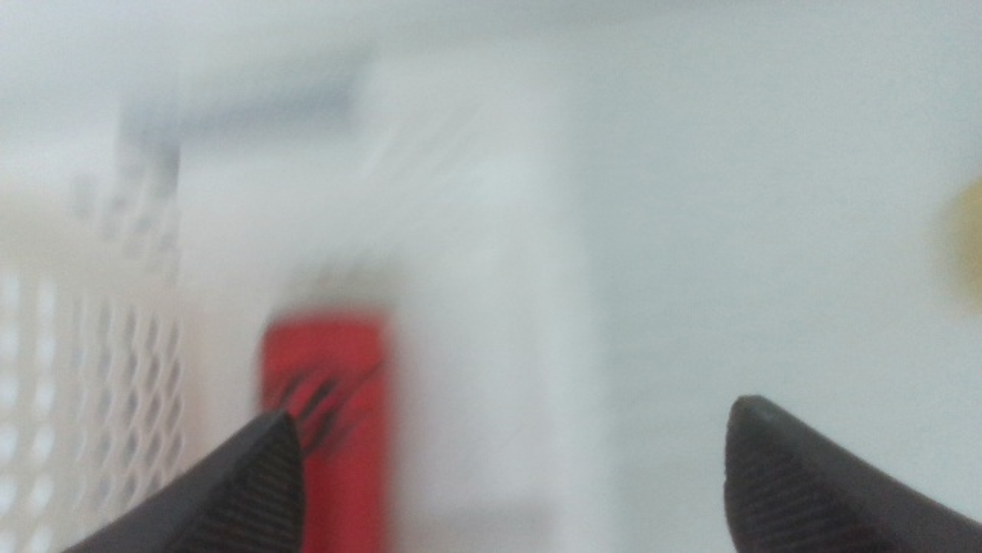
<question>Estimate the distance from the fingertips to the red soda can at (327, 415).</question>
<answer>16.9cm</answer>
